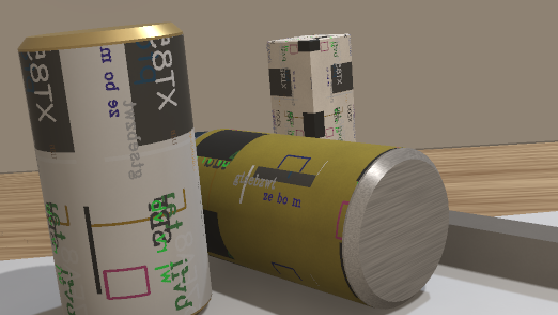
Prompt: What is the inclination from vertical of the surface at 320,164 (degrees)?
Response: about 59°

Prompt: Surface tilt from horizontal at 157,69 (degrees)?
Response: about 90°

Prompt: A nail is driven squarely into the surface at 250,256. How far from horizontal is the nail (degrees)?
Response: about 29°

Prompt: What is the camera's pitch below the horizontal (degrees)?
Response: about 12°

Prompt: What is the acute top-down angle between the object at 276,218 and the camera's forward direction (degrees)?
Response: about 43°

